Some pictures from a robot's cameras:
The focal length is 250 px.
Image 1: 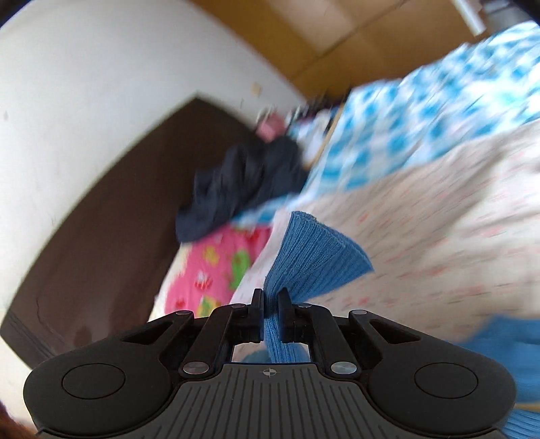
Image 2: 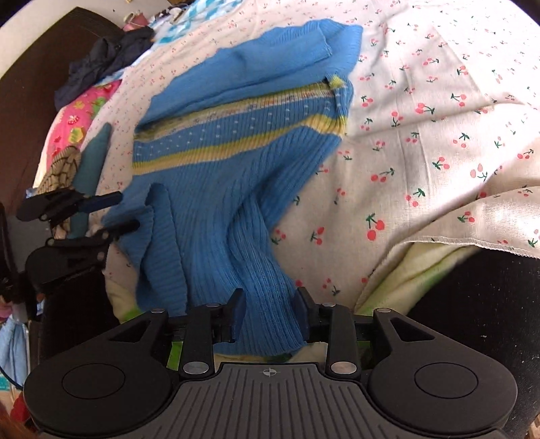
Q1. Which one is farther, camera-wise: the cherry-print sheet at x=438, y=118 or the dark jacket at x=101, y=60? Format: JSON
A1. {"result": "dark jacket"}

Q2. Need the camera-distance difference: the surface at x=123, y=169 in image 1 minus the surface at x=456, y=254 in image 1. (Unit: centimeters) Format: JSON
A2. {"result_cm": 65.9}

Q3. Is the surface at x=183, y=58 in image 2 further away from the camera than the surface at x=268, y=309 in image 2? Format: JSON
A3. {"result": true}

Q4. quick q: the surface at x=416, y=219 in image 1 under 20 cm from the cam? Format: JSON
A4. {"result": false}

